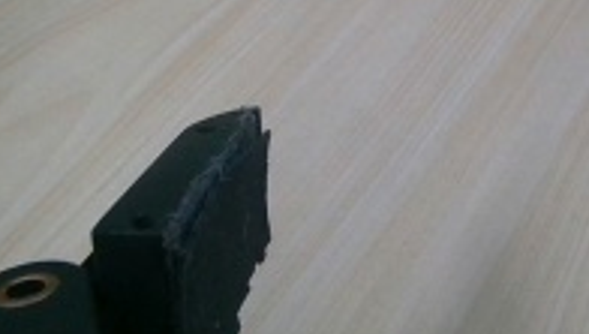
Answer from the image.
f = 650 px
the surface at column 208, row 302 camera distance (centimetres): 8.1
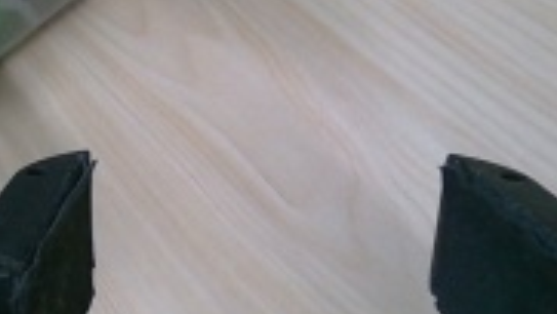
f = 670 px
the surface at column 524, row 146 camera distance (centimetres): 22.8
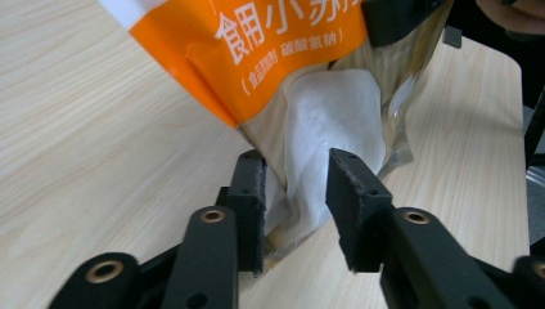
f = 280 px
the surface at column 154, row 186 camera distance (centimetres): 16.5
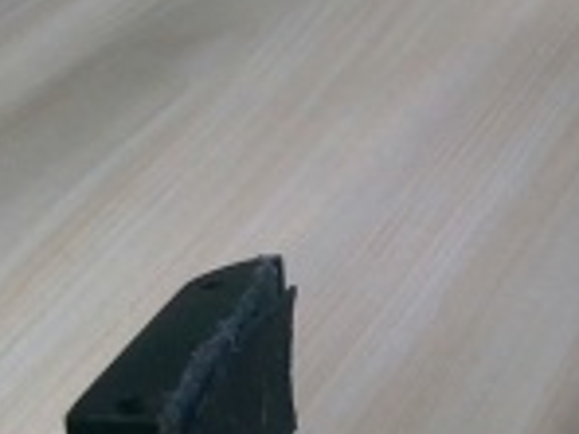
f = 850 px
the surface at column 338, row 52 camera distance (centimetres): 24.8
